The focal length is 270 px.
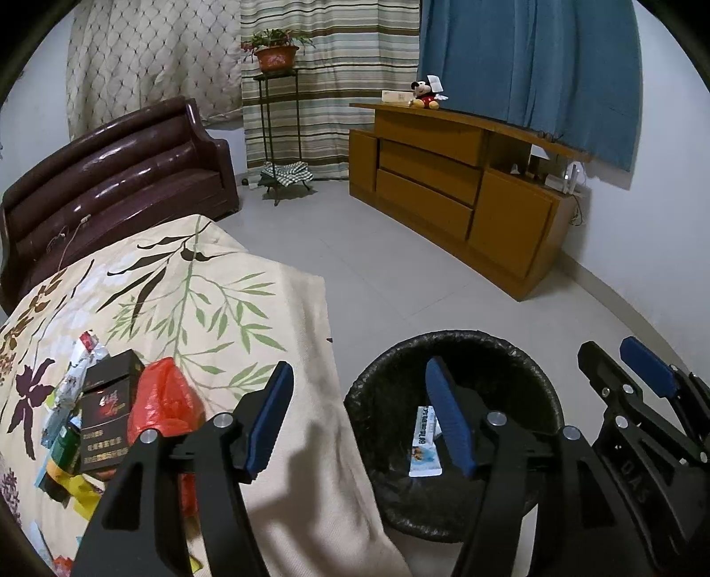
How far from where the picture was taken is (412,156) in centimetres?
122.5

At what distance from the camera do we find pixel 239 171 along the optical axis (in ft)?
6.808

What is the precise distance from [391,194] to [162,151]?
176.8 centimetres

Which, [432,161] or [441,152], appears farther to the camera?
[432,161]

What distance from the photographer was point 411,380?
1.125 feet

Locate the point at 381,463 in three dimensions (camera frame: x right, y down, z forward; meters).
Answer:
(0.027, 0.200, 0.288)

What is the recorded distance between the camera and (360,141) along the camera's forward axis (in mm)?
1479

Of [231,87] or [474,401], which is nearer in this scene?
[474,401]

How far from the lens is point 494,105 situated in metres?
1.120

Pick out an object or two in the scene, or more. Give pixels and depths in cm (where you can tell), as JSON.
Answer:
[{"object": "black lined trash bin", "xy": [524, 355], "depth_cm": 28.6}, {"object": "wooden cabinet", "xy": [448, 187], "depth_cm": 113.5}, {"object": "brown sofa", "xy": [116, 164]}, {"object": "floral tablecloth", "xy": [199, 302], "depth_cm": 21.0}, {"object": "red plastic bag", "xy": [160, 404], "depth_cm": 10.4}, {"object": "white tube wrapper", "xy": [425, 444], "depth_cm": 31.5}]

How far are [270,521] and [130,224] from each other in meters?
1.702

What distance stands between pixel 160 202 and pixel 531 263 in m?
1.943

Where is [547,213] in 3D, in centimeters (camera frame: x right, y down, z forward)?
(68.9, -31.1, 78.6)

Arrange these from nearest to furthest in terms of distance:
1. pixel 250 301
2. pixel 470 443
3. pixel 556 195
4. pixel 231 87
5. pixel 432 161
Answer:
pixel 470 443, pixel 250 301, pixel 556 195, pixel 432 161, pixel 231 87

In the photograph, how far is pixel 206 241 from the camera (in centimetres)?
34.4

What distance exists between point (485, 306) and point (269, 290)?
1.035 meters

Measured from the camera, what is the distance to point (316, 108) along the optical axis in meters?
1.674

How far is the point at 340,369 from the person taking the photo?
0.853m
